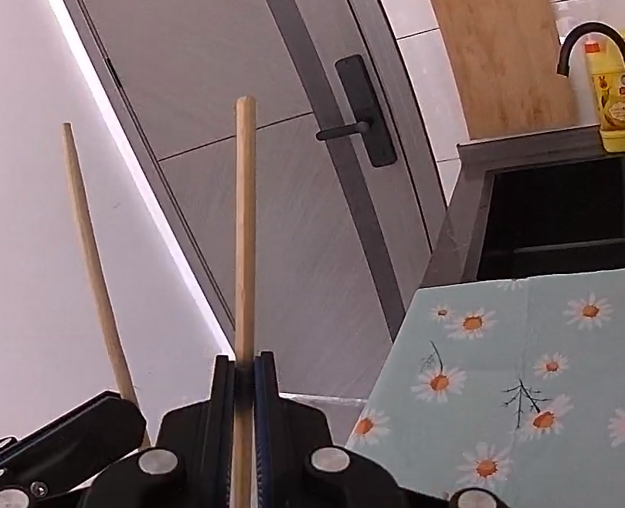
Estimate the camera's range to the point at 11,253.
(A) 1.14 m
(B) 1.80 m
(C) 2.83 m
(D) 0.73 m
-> A
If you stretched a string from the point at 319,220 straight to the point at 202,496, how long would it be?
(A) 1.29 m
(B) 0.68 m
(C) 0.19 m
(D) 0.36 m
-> A
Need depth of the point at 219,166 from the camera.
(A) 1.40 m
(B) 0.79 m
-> A
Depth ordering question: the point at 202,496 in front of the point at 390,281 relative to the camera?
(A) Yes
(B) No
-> A
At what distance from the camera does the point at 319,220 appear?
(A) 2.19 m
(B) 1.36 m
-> B
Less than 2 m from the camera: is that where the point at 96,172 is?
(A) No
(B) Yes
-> B
